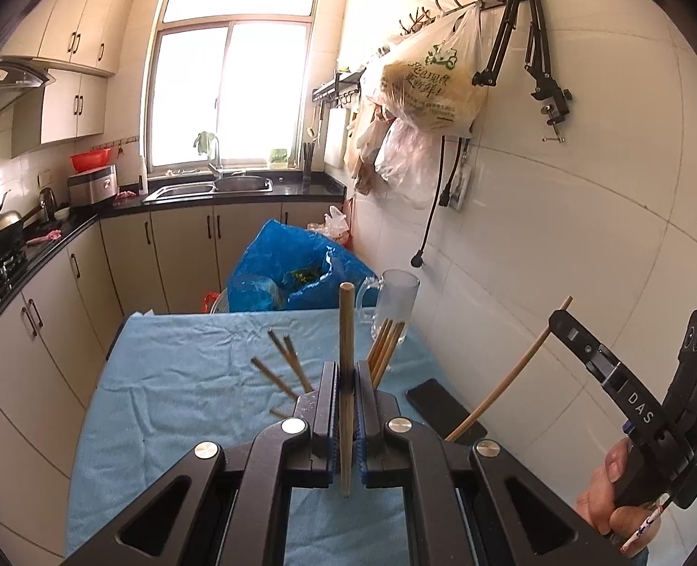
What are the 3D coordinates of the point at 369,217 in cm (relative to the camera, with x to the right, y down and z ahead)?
(8.9, -28.4, 120.0)

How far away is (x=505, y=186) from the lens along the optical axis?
0.497 m

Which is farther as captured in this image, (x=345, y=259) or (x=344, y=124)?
(x=344, y=124)

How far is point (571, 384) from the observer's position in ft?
1.158

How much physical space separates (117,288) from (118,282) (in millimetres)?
42

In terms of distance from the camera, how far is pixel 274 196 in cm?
140.8

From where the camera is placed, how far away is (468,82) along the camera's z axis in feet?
1.453

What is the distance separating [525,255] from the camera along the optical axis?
46.9cm

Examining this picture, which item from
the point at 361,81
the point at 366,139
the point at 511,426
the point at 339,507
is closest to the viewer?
the point at 339,507

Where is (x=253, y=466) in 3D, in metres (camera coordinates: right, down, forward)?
(-0.024, 0.046, 0.057)

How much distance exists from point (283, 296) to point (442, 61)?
0.804 meters

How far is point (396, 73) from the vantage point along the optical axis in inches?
18.19

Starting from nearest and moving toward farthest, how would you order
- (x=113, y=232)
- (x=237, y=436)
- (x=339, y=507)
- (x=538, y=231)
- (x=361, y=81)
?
(x=339, y=507) < (x=237, y=436) < (x=538, y=231) < (x=361, y=81) < (x=113, y=232)

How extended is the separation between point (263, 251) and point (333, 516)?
28.60 inches

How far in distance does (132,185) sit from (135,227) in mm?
601

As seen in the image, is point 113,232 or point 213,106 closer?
point 113,232

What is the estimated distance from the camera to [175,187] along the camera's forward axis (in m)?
1.507

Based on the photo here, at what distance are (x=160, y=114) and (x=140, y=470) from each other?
7.070 ft

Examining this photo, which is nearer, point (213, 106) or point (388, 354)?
point (388, 354)

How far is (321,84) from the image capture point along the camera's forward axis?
160.0 cm

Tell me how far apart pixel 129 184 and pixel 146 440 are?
6.378ft

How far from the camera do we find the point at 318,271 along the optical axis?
955 mm

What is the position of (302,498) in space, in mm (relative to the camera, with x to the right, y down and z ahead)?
(-62, 291, 299)
